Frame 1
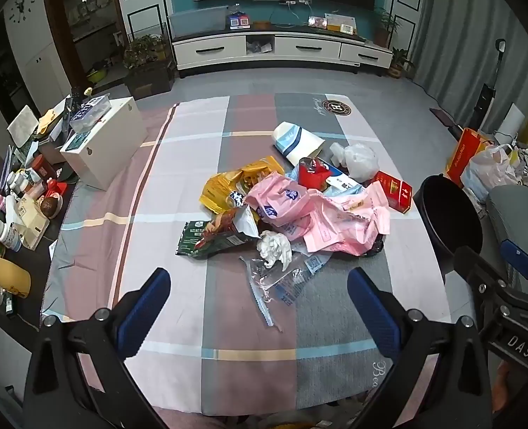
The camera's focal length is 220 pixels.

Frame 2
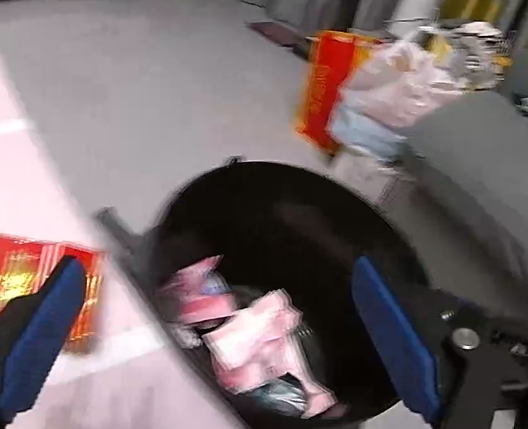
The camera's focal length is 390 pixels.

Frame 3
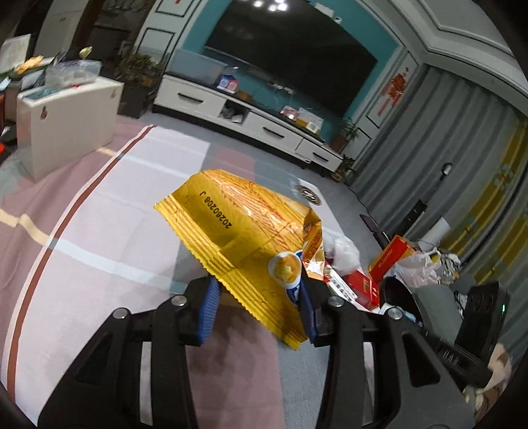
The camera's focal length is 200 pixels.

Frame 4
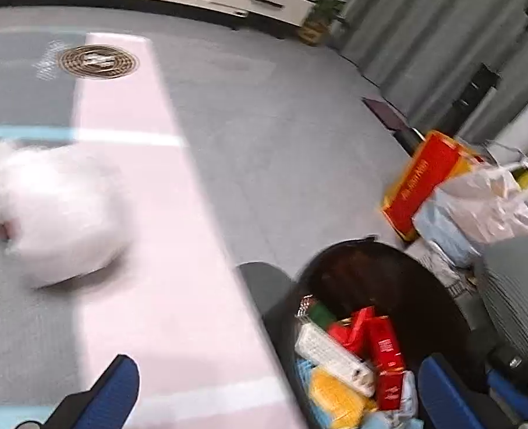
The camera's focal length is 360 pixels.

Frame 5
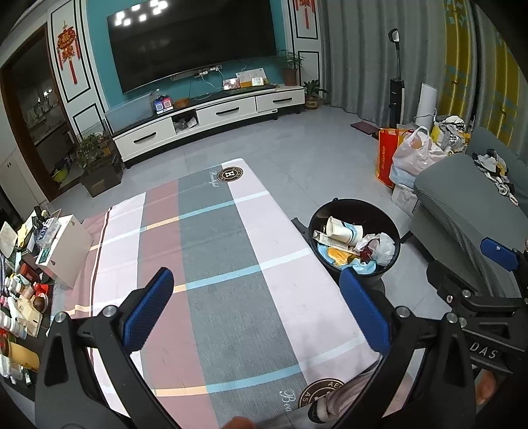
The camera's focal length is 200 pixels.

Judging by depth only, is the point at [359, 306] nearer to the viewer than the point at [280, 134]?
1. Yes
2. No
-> 1
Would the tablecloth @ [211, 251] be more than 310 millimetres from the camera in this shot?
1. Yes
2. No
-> 1
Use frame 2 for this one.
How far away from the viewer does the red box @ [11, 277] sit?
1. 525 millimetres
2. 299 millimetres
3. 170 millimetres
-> 3
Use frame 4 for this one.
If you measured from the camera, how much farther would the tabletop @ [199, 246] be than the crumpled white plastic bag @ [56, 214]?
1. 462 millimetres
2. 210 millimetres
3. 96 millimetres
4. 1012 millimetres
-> 3
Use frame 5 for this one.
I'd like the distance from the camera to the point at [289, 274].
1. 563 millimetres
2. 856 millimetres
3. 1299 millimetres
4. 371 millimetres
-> 4
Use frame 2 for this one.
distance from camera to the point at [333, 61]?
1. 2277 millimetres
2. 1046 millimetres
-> 2
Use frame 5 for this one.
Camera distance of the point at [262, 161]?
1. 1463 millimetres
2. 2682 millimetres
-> 1
